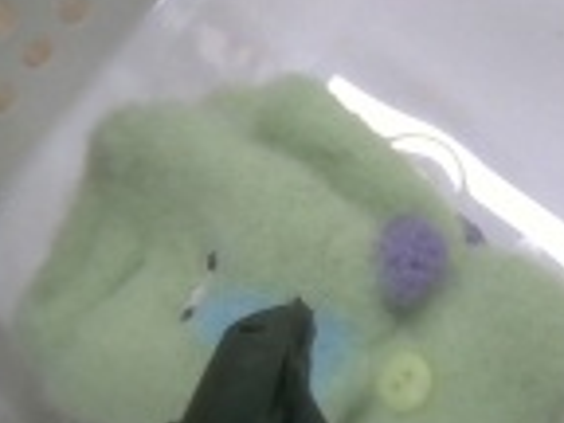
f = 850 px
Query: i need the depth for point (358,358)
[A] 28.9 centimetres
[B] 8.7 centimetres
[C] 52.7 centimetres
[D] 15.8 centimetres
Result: D
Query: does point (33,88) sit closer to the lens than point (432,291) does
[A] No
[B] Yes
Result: A
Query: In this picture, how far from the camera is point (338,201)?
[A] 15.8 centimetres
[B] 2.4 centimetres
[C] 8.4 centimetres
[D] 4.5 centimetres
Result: A
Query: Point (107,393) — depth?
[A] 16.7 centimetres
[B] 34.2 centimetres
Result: A
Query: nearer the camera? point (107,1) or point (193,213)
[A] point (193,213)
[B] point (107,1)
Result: A
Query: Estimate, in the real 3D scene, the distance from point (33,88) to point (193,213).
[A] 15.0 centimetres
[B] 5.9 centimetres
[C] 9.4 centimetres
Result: C
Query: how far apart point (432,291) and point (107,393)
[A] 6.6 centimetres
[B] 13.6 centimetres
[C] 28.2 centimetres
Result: A
